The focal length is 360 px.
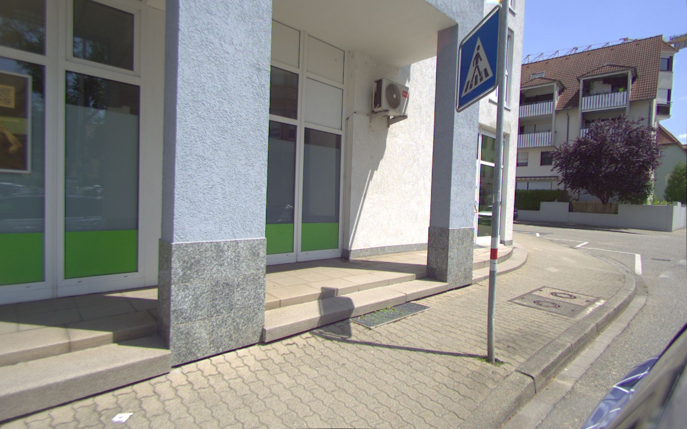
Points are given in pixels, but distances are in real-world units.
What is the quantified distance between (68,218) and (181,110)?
189 centimetres

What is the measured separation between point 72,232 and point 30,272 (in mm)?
470

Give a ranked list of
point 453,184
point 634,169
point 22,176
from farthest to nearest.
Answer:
1. point 634,169
2. point 453,184
3. point 22,176

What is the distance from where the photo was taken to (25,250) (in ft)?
10.9

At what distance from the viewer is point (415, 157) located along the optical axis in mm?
7623

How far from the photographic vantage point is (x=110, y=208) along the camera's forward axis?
382 centimetres

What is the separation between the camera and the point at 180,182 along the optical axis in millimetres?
2715

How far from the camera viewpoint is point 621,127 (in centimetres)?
2434

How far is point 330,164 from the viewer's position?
6322 mm

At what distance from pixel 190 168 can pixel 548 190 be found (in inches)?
1225

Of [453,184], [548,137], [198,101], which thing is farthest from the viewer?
[548,137]

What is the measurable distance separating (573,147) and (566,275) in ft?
77.4

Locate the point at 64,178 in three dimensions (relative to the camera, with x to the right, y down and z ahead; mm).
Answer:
(-2721, -305, 3530)

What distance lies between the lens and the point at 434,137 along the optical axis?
18.3 ft

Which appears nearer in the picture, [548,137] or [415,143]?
[415,143]

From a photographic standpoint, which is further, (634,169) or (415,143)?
(634,169)

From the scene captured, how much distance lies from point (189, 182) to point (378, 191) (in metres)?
4.55

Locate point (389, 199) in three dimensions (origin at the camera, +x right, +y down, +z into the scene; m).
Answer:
(1.01, -0.21, 7.13)

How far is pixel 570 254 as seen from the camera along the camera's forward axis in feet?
34.3

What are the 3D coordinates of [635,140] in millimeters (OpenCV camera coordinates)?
(20240, -4622, 24259)

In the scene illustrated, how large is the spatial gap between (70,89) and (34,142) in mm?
577

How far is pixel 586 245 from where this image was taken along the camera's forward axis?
1345 cm

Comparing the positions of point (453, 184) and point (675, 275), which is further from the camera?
point (675, 275)
